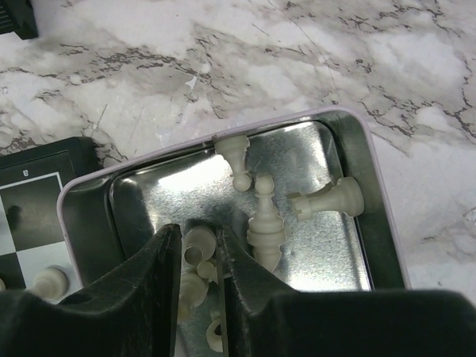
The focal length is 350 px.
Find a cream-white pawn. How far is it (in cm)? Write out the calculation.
Position in the image: (267, 223)
Edge pixels: (248, 222), (283, 222)
Span in pixels = 283 - 248 = 35 px
Physical span ≈ 1.5 cm
Distance = focal length * physical span / span in pixels = 350 * 1.5 / 35 = 15.0 cm
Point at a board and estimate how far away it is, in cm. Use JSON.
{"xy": [8, 187], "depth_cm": 16.6}
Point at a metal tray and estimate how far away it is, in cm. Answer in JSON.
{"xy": [169, 187], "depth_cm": 17.1}
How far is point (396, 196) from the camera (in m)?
0.160
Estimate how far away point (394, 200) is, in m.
0.161
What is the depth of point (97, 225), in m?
0.160
